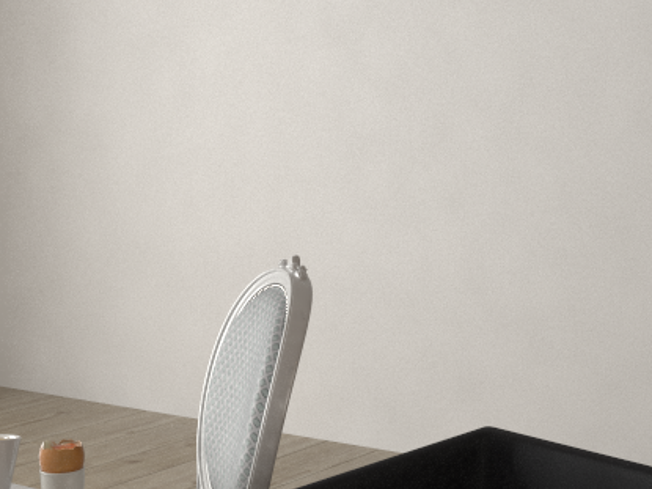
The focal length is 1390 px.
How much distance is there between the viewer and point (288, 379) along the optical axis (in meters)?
1.85

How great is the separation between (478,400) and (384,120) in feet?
2.81

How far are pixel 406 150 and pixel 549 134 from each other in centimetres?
47

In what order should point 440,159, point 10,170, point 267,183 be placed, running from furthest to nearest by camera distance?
point 10,170 → point 267,183 → point 440,159

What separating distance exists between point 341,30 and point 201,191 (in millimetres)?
766

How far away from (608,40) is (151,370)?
201 centimetres

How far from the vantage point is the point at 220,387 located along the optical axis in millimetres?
2090

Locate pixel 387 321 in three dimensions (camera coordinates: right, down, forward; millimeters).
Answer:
(183, 228, 4154)

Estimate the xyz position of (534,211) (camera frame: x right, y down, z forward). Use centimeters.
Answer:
(57, -9, 381)

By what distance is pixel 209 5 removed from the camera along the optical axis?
4.46 metres

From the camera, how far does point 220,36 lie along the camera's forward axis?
175 inches

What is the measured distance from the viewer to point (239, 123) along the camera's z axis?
4.43m

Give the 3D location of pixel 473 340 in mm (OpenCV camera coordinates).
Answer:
(421, 272, 3972)

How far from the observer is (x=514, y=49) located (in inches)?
150

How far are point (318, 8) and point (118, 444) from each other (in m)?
1.47

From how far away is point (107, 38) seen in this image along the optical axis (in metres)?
4.76

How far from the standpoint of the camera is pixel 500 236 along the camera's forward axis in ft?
12.7

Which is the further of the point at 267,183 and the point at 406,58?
the point at 267,183

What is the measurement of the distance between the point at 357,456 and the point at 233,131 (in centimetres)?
111

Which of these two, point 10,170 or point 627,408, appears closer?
point 627,408

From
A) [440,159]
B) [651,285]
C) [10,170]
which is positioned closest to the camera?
[651,285]

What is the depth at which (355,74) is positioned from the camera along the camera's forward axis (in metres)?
4.14
